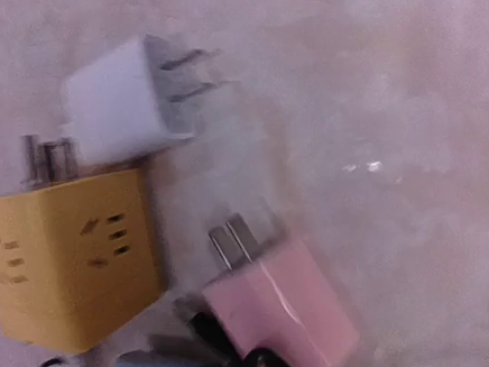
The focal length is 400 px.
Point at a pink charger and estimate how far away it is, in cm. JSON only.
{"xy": [275, 302], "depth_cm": 13.2}
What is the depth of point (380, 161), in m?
0.13
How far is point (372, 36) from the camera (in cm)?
12.4
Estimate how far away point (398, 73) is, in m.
0.12
